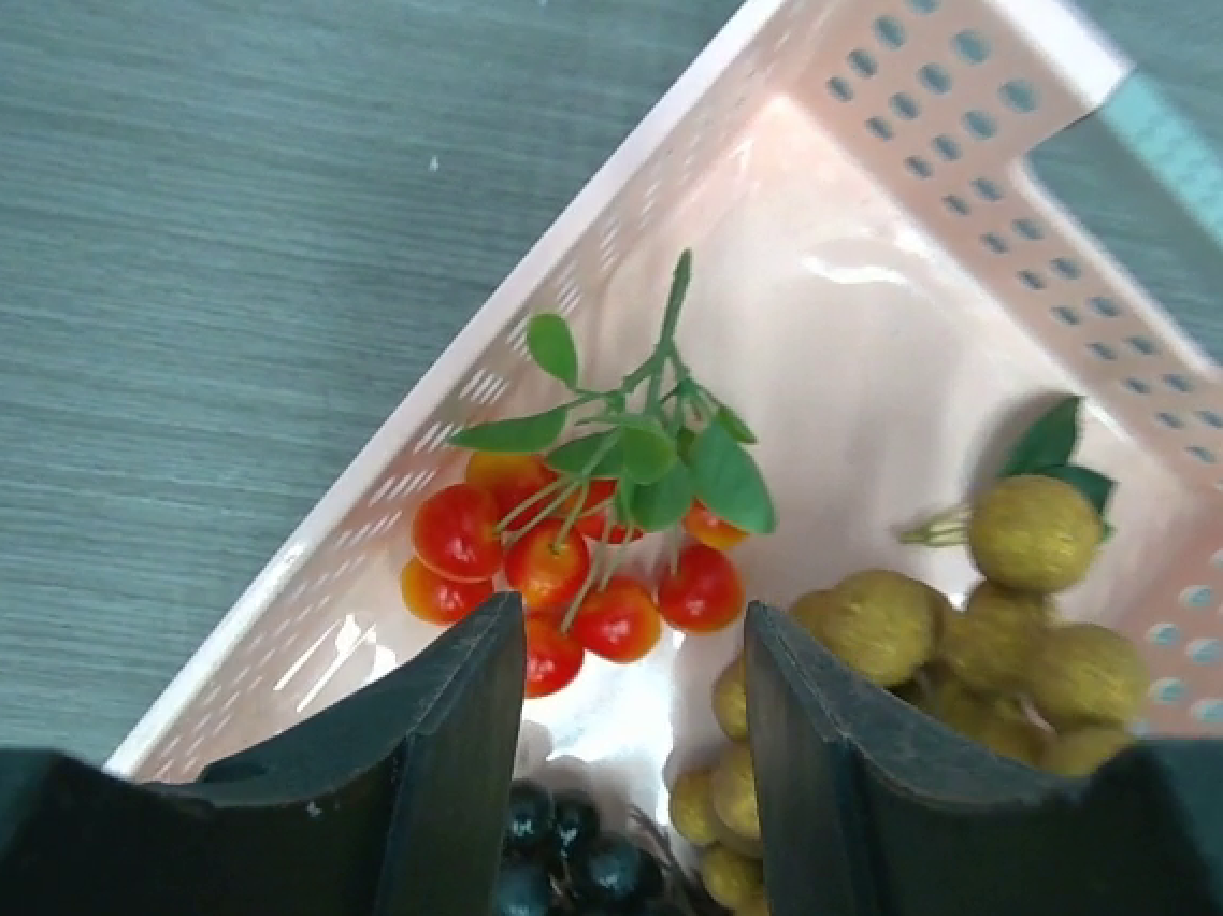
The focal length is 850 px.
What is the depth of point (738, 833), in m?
0.204
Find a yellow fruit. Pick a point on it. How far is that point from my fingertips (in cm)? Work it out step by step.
Where the fingertips would meet: at (630, 615), depth ≈ 14.9 cm
Yellow fruit: at (1032, 527), depth ≈ 17.3 cm
Forward = object depth − fingertip depth = 17.3 − 14.9 = 2.4 cm
Right of the fingertips ≈ 8.2 cm
Down from the fingertips ≈ -1.5 cm
Total distance = √(forward² + right² + down²) = √(2.4² + 8.2² + (-1.5)²) = 8.7 cm
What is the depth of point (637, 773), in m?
0.261
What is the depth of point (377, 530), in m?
0.214
